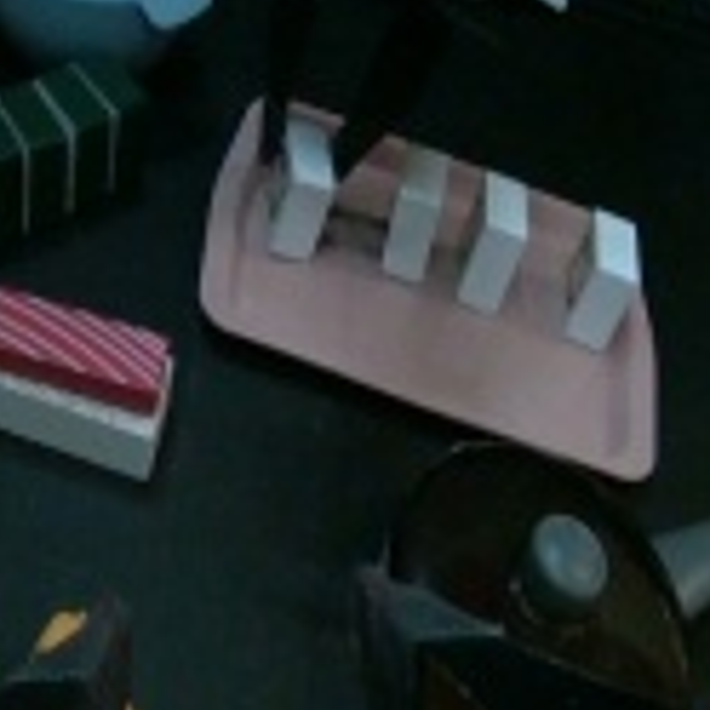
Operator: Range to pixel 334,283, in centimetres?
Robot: 52.0
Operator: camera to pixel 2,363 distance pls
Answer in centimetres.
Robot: 37.0
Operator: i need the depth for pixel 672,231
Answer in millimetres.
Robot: 655
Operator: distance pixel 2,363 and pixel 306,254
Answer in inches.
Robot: 7.9
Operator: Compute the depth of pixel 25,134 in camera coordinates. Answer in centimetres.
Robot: 44.2
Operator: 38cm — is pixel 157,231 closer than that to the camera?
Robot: No.
